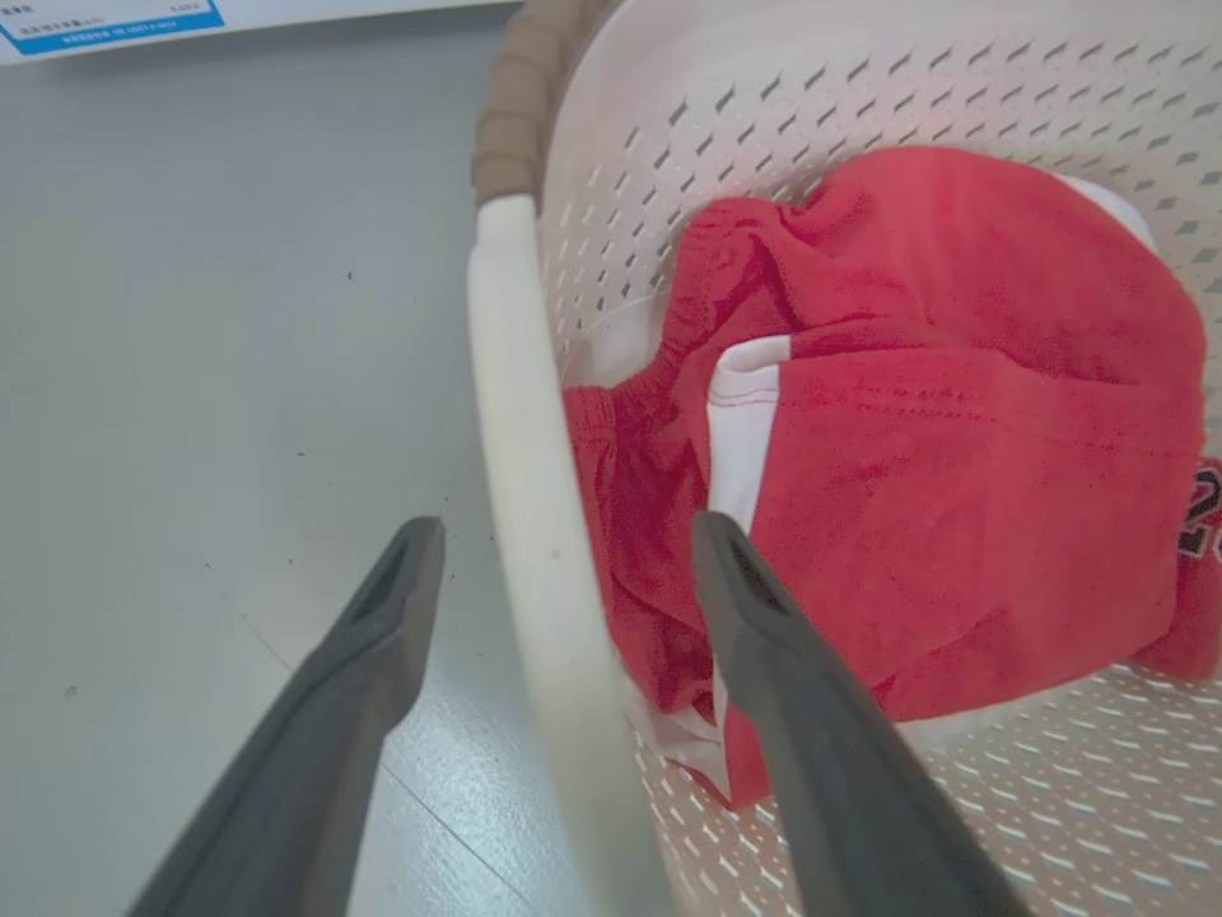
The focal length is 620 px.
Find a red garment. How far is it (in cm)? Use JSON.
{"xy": [984, 447], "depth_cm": 15.9}
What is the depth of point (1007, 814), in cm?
17.4
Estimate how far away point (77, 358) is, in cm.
21.1
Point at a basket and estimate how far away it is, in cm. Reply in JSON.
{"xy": [1160, 797], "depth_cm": 16.7}
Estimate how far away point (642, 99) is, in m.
0.13
